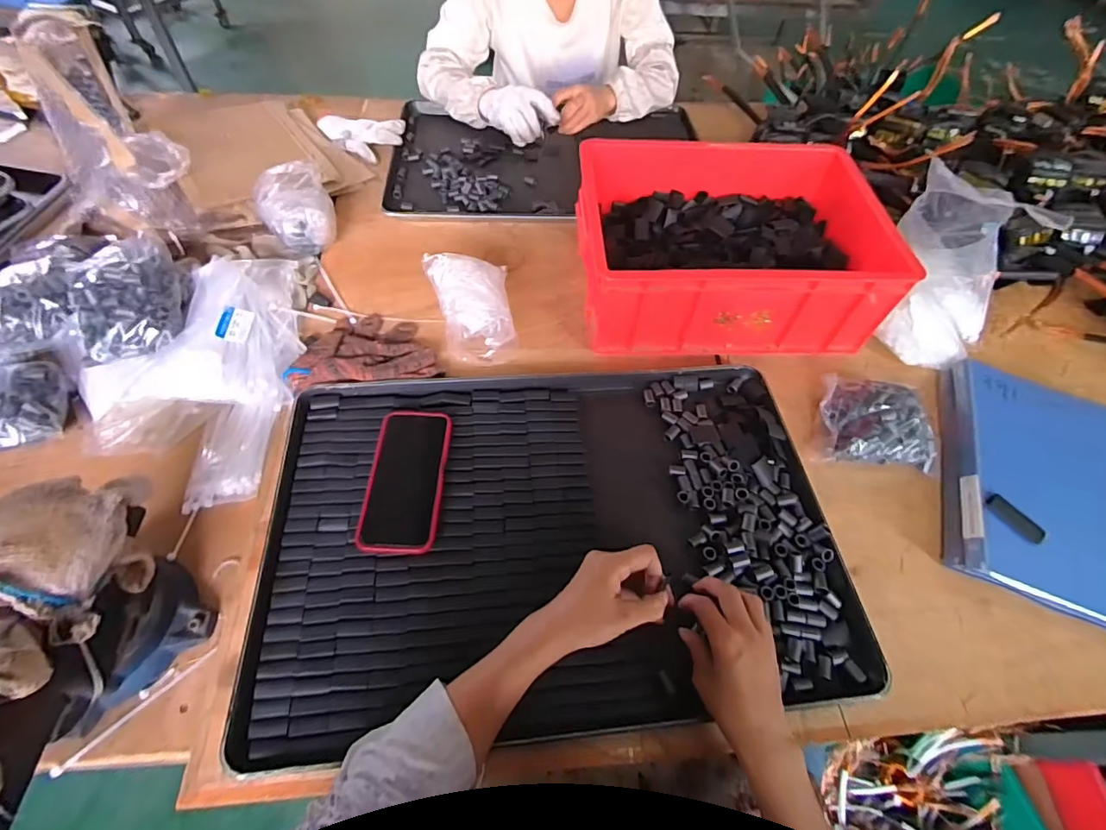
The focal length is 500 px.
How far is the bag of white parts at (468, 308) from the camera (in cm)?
70.0
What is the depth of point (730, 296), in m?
0.663
